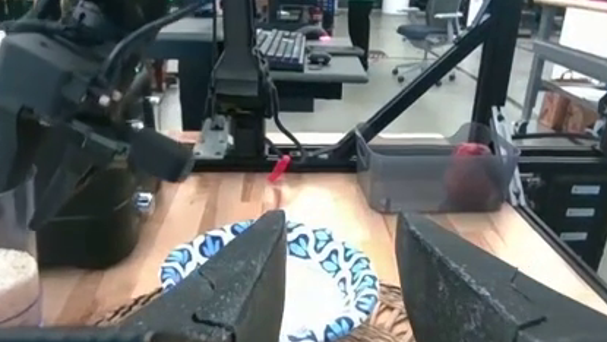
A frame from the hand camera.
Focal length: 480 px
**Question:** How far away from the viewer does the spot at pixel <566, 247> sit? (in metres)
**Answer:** 0.543 metres

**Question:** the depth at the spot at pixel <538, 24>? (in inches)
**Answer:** 133.4 inches

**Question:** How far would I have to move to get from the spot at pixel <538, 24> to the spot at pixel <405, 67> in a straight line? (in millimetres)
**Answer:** 1354 millimetres

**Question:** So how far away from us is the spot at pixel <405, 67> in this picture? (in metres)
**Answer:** 4.530 metres

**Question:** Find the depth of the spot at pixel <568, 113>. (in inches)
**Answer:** 129.9 inches

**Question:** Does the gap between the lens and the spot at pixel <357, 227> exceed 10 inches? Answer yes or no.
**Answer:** Yes

